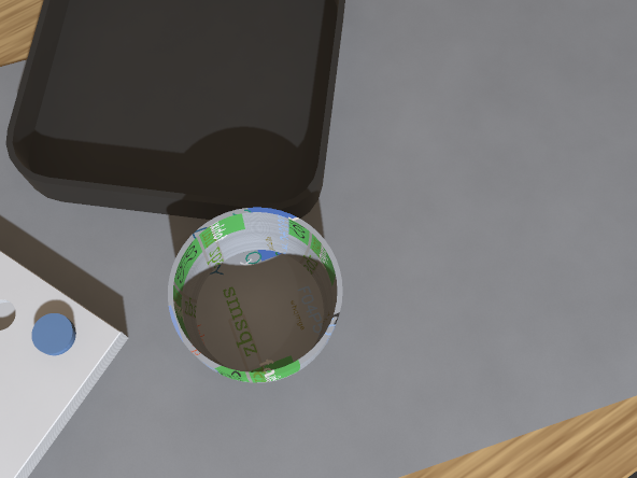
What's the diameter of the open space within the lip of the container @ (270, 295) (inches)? 3.3
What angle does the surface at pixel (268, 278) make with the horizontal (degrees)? 0
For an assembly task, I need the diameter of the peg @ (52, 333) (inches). 0.9
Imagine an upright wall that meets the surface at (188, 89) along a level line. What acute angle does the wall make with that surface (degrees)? 90
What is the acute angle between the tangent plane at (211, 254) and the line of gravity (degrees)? 8
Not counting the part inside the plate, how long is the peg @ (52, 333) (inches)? 0.3
